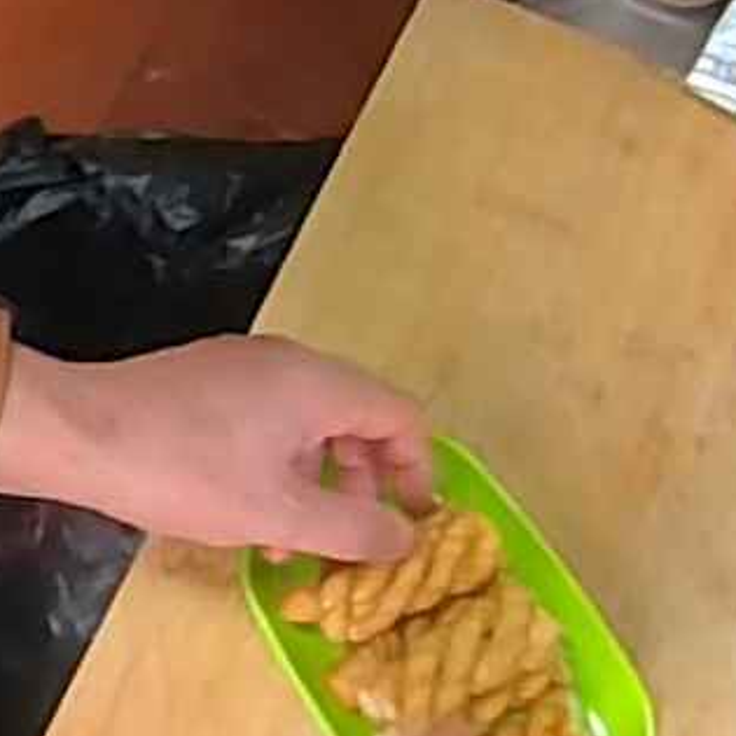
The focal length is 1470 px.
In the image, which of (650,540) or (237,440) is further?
(650,540)

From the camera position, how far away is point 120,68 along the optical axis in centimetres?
152.3

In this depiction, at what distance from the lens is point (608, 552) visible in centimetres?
64.2

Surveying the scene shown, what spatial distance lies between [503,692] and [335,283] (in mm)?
190

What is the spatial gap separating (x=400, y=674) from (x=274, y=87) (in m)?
1.062

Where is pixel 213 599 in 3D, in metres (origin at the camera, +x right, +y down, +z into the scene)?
(-0.065, 0.098, 0.622)

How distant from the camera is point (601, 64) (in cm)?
70.3

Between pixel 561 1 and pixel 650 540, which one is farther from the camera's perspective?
pixel 561 1

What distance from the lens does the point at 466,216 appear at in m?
0.680

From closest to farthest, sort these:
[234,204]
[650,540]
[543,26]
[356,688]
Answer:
[356,688], [650,540], [543,26], [234,204]

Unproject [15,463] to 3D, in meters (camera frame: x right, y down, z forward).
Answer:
(-0.114, 0.031, 0.467)

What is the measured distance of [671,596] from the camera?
0.639 meters

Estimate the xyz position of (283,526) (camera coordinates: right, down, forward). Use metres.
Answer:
(-0.030, 0.056, 0.520)

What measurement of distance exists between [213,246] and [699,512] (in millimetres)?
459

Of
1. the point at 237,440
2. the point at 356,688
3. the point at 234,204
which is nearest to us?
the point at 237,440

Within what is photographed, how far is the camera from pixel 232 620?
0.622m

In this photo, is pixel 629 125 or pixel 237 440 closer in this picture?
pixel 237 440

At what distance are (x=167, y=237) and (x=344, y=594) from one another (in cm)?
49.3

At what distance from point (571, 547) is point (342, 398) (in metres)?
0.159

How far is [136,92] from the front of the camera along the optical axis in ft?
4.993

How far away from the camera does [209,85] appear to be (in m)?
1.526

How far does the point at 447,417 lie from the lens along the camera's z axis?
65.1cm

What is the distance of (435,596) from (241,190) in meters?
0.498
